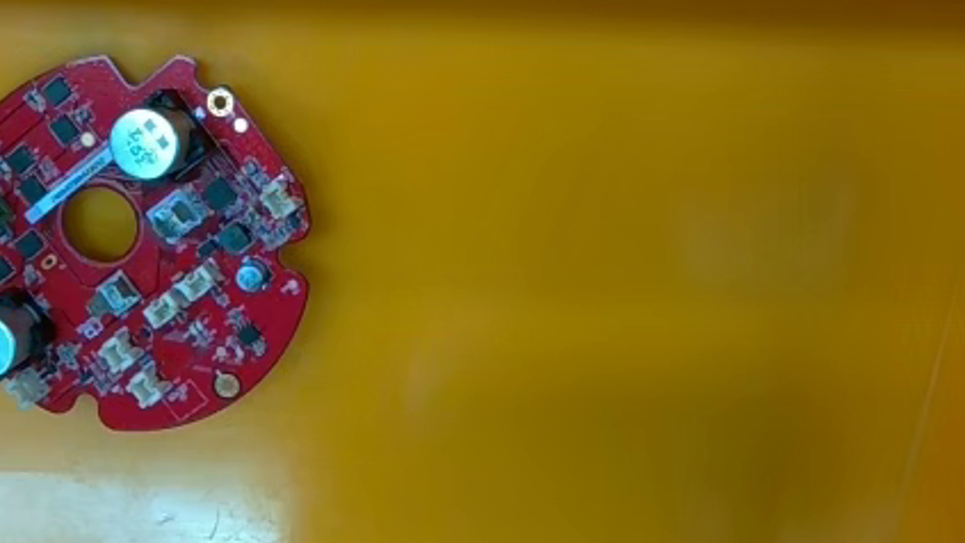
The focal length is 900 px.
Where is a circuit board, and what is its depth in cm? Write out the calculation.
Pixel: (201, 297)
Endpoints: (117, 69), (117, 427)
Apparent size = 427 - 69 = 358 px
Real size: about 8.8 cm
Depth = focal length * real size / apparent size = 900 * 8.8 / 358 = 22.1 cm
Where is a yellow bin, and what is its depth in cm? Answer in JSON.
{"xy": [605, 7], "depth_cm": 20.9}
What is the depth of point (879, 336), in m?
0.24
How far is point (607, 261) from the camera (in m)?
0.23
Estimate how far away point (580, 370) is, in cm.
24.0
